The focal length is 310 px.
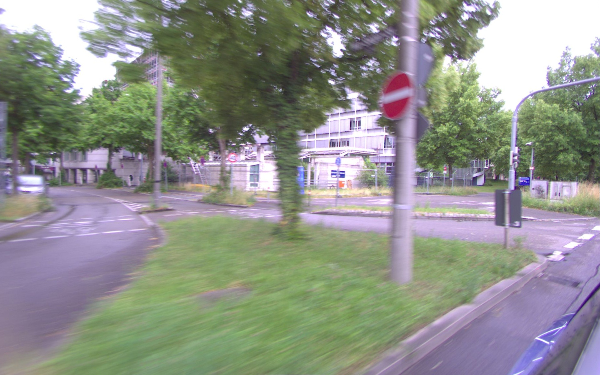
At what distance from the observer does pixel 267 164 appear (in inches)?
1327

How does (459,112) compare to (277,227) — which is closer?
(277,227)

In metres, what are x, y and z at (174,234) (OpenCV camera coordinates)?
(-3.02, 1.20, 7.69)

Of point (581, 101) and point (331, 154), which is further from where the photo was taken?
point (331, 154)

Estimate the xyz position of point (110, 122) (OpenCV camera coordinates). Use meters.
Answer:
(-16.21, -5.16, 27.18)

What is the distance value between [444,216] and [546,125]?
13487 millimetres

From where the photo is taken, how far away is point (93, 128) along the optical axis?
28.0 metres

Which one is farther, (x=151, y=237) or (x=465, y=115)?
(x=465, y=115)

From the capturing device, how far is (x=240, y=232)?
7285mm

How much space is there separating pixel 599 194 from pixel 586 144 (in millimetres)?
6745

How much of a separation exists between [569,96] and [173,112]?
2596cm

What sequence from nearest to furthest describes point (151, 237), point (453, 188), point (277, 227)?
point (277, 227)
point (151, 237)
point (453, 188)

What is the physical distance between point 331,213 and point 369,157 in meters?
32.9

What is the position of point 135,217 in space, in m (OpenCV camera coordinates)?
(-6.48, 1.31, 12.52)

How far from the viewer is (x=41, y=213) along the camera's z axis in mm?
13132

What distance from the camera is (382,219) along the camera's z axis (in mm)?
12368

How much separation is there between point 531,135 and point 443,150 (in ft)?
29.9

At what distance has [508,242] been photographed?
25.7ft

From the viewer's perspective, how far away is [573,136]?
20.7m

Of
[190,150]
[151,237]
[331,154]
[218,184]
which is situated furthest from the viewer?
[331,154]

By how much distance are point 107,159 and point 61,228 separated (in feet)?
118

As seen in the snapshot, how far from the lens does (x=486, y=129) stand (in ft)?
100.0

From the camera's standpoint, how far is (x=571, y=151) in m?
20.5
